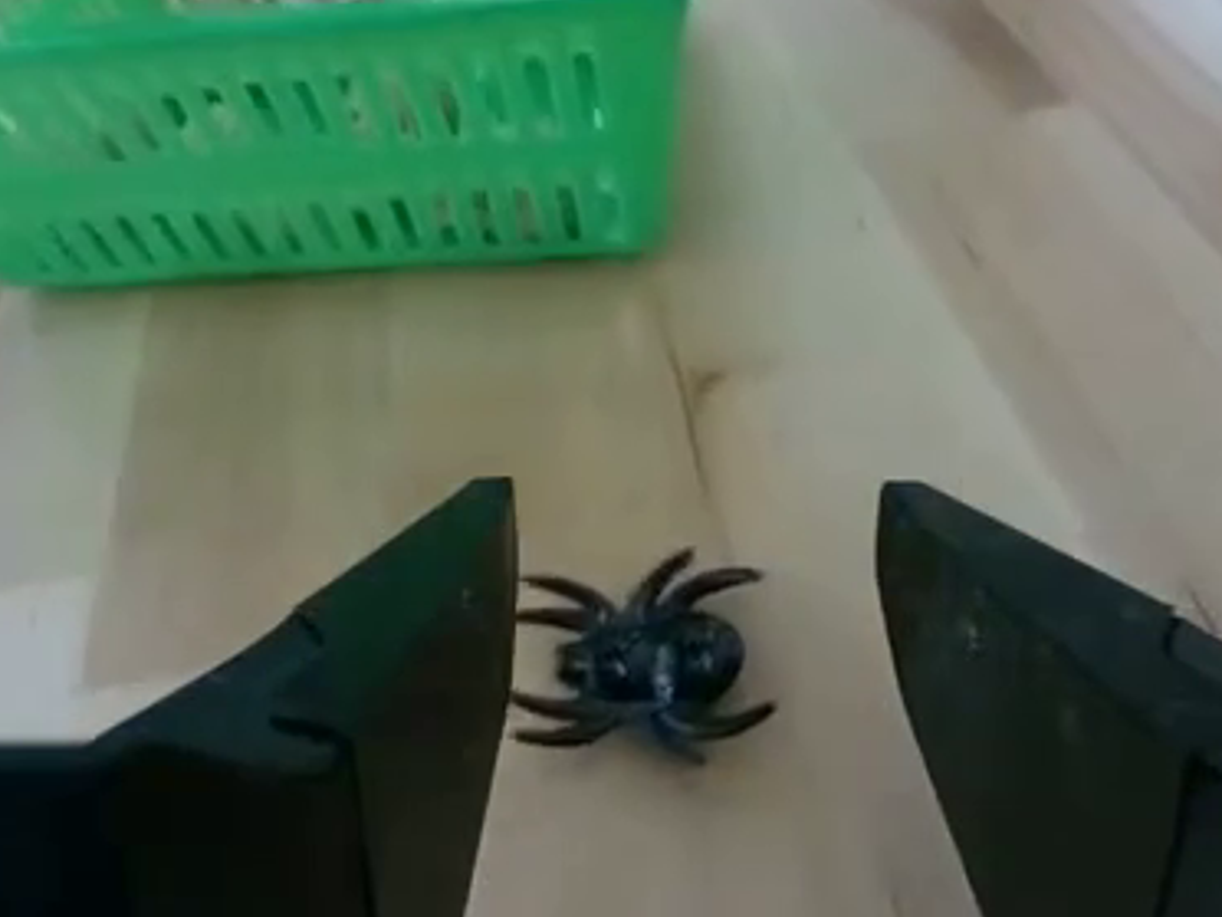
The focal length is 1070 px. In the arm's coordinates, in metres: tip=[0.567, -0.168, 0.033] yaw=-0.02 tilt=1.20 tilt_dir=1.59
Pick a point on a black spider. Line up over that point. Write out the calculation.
Black spider: pixel (648, 665)
Where the gripper would land: (714, 666)
Error right in the picture ≈ -0.007 m
Error up in the picture ≈ 0.001 m
Picture right, in the arm's axes = (cos(yaw), sin(yaw)) = (cos(-0.02), sin(-0.02)) = (1.000, -0.020)
Picture up, in the arm's axes = (-sin(yaw), cos(yaw)) = (0.020, 1.000)
Move = error right · picture right + error up · picture up = -0.007 · (1.000, -0.020) + 0.001 · (0.020, 1.000) = (-0.007, 0.001) m
New position = tip + move = (0.567, -0.168) + (-0.007, 0.001) = (0.560, -0.167) m
Length of the move = √((-0.007)² + 0.001²) = 0.007 m
Lined up already (within 0.02 m)? 0.007 < 0.02, so yes
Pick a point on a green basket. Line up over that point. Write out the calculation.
Green basket: pixel (139, 129)
Where the gripper would land: (714, 666)
Error right in the picture ≈ -0.081 m
Error up in the picture ≈ 0.074 m
Picture right, in the arm's axes = (cos(yaw), sin(yaw)) = (cos(-0.02), sin(-0.02)) = (1.000, -0.020)
Picture up, in the arm's axes = (-sin(yaw), cos(yaw)) = (0.020, 1.000)
Move = error right · picture right + error up · picture up = -0.081 · (1.000, -0.020) + 0.074 · (0.020, 1.000) = (-0.080, 0.076) m
New position = tip + move = (0.567, -0.168) + (-0.080, 0.076) = (0.487, -0.092) m
Length of the move = √((-0.080)² + 0.076²) = 0.110 m
Lined up already (within 0.02 m)? 0.110 ≥ 0.02, so no
